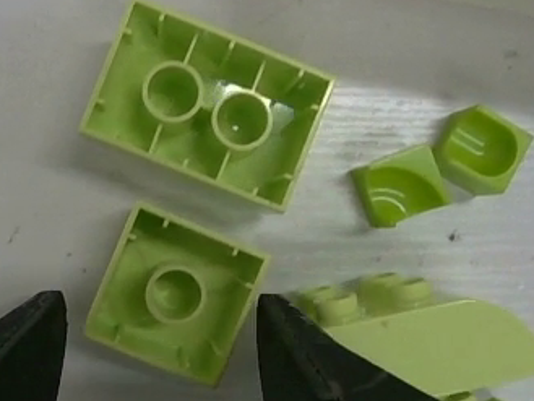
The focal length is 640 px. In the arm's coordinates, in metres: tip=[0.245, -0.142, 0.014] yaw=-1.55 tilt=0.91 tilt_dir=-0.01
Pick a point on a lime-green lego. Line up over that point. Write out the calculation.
Lime-green lego: at (192, 98)
Spot straight below the gripper: (169, 307)
Error right in the image ≈ 0.005 m
Error up in the image ≈ 0.046 m
Image right, in the arm's axes = (cos(yaw), sin(yaw)) = (cos(-1.55), sin(-1.55)) = (0.021, -1.000)
Image up, in the arm's axes = (-sin(yaw), cos(yaw)) = (1.000, 0.021)
Move = error right × image right + error up × image up = 0.005 × (0.021, -1.000) + 0.046 × (1.000, 0.021) = (0.046, -0.004) m
Target = tip + move = (0.245, -0.142) + (0.046, -0.004) = (0.291, -0.146) m
Distance to move = √(0.046² + (-0.004)²) = 0.046 m
Already lined up (within 0.02 m)? 0.046 ≥ 0.02, so no
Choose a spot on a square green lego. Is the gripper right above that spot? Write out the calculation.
Square green lego: at (177, 293)
Spot straight below the gripper: (169, 307)
Error right in the image ≈ 0.002 m
Error up in the image ≈ 0.003 m
Image right, in the arm's axes = (cos(yaw), sin(yaw)) = (cos(-1.55), sin(-1.55)) = (0.021, -1.000)
Image up, in the arm's axes = (-sin(yaw), cos(yaw)) = (1.000, 0.021)
Move = error right × image right + error up × image up = 0.002 × (0.021, -1.000) + 0.003 × (1.000, 0.021) = (0.003, -0.002) m
Target = tip + move = (0.245, -0.142) + (0.003, -0.002) = (0.248, -0.144) m
Distance to move = √(0.003² + (-0.002)²) = 0.004 m
Lined up (within 0.02 m)? 0.004 < 0.02, so yes
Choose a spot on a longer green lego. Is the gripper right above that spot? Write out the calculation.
Longer green lego: at (455, 346)
Spot straight below the gripper: (169, 307)
Error right in the image ≈ 0.058 m
Error up in the image ≈ -0.006 m
Image right, in the arm's axes = (cos(yaw), sin(yaw)) = (cos(-1.55), sin(-1.55)) = (0.021, -1.000)
Image up, in the arm's axes = (-sin(yaw), cos(yaw)) = (1.000, 0.021)
Move = error right × image right + error up × image up = 0.058 × (0.021, -1.000) + (-0.006) × (1.000, 0.021) = (-0.005, -0.058) m
Target = tip + move = (0.245, -0.142) + (-0.005, -0.058) = (0.240, -0.200) m
Distance to move = √((-0.005)² + (-0.058)²) = 0.058 m
Lined up (within 0.02 m)? 0.058 ≥ 0.02, so no
